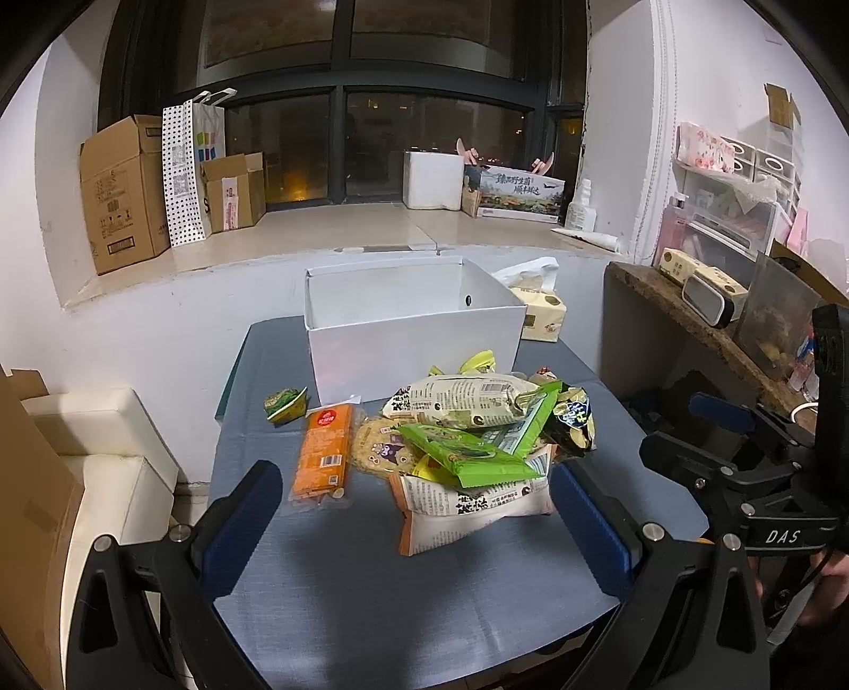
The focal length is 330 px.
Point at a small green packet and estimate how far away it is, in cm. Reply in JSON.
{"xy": [286, 404], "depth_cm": 37.1}
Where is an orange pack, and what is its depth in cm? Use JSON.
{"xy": [323, 451], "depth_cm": 32.5}
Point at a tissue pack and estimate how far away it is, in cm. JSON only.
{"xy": [540, 313], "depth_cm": 53.5}
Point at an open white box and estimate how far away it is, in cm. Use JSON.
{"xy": [414, 329], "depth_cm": 38.4}
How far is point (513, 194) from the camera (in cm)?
85.0
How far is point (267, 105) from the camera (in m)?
0.708
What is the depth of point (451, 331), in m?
0.404
